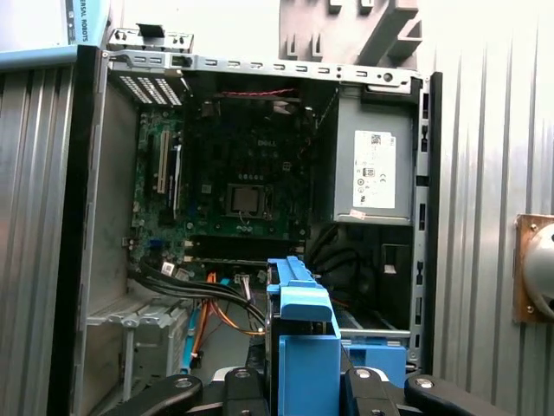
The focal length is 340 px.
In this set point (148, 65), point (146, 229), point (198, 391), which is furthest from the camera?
point (146, 229)

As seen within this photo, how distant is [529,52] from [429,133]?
0.350 metres

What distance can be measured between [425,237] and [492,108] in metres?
0.320

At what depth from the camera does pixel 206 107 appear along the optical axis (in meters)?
0.460

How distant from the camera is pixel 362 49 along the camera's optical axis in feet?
1.601

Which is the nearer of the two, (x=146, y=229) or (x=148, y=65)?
(x=148, y=65)

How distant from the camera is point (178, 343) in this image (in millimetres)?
380

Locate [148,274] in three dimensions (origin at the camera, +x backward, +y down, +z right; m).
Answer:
(-0.406, 0.074, -0.154)

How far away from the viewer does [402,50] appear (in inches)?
19.52

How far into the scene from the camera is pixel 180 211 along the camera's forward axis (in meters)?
0.423

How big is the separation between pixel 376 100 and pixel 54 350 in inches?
15.24

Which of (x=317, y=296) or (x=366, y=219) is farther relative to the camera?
(x=366, y=219)

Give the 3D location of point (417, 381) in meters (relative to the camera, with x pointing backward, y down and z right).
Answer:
(-0.110, 0.055, 0.045)

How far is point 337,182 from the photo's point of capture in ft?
1.129

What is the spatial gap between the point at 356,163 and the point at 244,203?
0.599ft

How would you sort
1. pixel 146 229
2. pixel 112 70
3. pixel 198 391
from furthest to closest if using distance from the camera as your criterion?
pixel 146 229, pixel 112 70, pixel 198 391

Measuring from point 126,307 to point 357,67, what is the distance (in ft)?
1.186

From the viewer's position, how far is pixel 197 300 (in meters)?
0.424

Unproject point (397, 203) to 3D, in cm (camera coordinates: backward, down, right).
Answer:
(-34.5, -0.9, 12.2)

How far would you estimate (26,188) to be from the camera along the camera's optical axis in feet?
1.589

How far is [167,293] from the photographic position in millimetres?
396

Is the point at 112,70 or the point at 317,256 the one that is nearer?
the point at 112,70

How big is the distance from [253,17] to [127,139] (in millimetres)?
262
